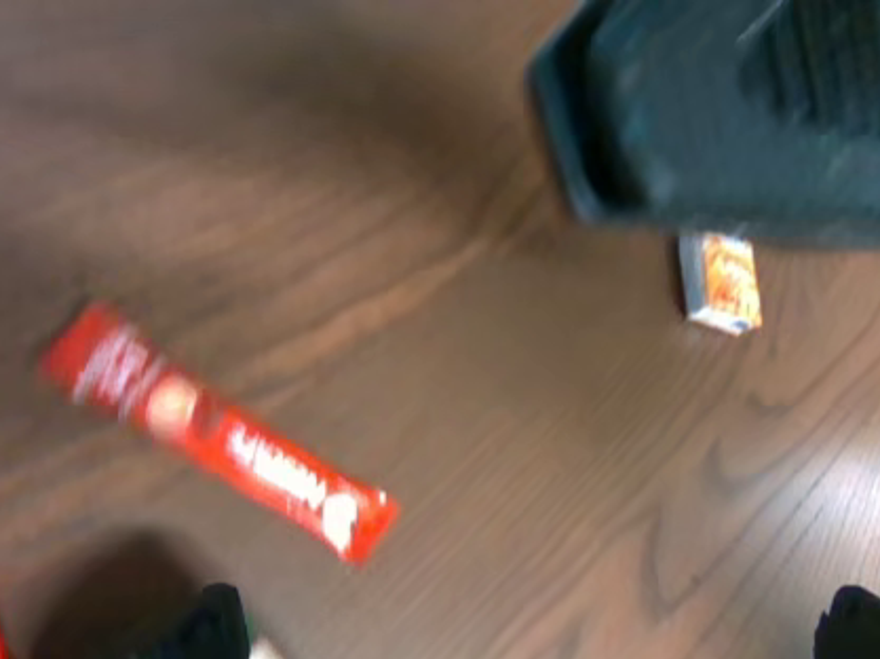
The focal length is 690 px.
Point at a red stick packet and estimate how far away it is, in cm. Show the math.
Location: (108, 368)
Edge pixels: (62, 335), (372, 543)
Size in pixels = √((372 - 62)² + (543 - 335)²) = 373 px
Real size ≈ 15.8 cm
Distance = focal length · real size / size in pixels = 690 · 15.8 / 373 = 29.2 cm
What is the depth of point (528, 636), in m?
0.343
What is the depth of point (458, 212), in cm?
40.8
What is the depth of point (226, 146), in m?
0.346
